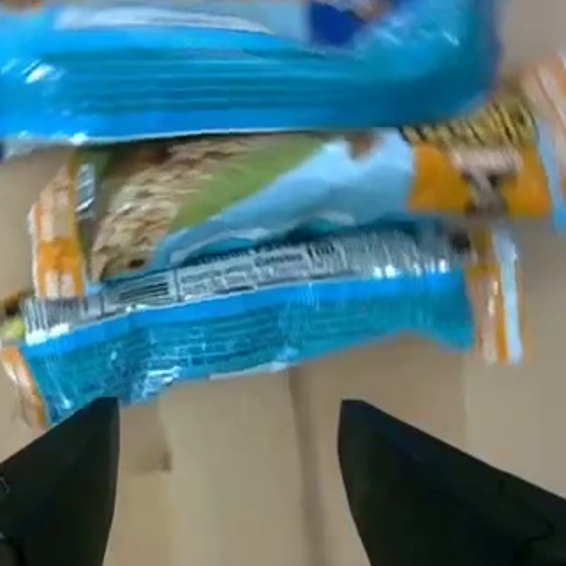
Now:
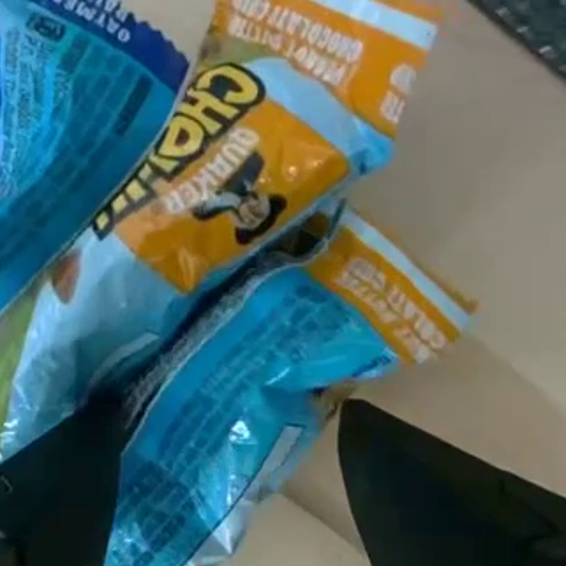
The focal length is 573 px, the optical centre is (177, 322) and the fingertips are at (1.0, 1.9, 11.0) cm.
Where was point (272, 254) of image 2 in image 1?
[445, 236]
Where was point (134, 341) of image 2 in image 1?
[341, 213]
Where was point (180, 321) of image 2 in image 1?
[372, 222]
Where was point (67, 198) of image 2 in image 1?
[390, 101]
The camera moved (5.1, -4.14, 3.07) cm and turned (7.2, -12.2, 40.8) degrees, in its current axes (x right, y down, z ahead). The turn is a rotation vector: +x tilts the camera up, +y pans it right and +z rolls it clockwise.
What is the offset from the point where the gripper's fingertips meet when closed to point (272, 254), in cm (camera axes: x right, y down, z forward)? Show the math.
In image 1: (445, 236)
Lens distortion: small
Without the rotation = (445, 236) rotated by (-7.2, 12.2, -40.8) degrees = (477, 88)
Shift in x = 477 - 272 = 205 px
Pixels from centre = 477 - 177 = 300 px
Depth = (focal length * move right - pixels from centre * move ahead) / shift = (573 * 5.1 - 300 * 3.07) / 205 = (2922.3 - 921) / 205 = 2001.3 / 205 = 9.8 cm
Right of the camera = (x - centre x) * depth / focal length = (272 - 177) * 9.8 / 573 = 1.6 cm
Down from the camera = (y - centre y) * depth / focal length = (254 - 322) * 9.8 / 573 = -1.2 cm
Offset = (right, down, depth) - fingertips = (1.6, -1.2, 9.8) - (1.0, 1.9, 11.0) = (0.6, -3.1, -1.2) cm
Between the fingers? no
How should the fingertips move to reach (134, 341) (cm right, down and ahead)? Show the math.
In image 1: (341, 213)
Lens distortion: small
Without the rotation = (341, 213) rotated by (-7.2, 12.2, -40.8) degrees = (371, 150)
Shift in x = 371 - 134 = 237 px
Pixels from centre = 371 - 177 = 194 px
Depth = (focal length * move right - pixels from centre * move ahead) / shift = (573 * 5.1 - 194 * 3.07) / 237 = (2922.3 - 595.58) / 237 = 2326.72 / 237 = 9.8 cm
Right of the camera = (x - centre x) * depth / focal length = (134 - 177) * 9.8 / 573 = -0.7 cm
Down from the camera = (y - centre y) * depth / focal length = (341 - 322) * 9.8 / 573 = 0.3 cm
Offset = (right, down, depth) - fingertips = (-0.7, 0.3, 9.8) - (1.0, 1.9, 11.0) = (-1.7, -1.6, -1.2) cm
Between the fingers? no
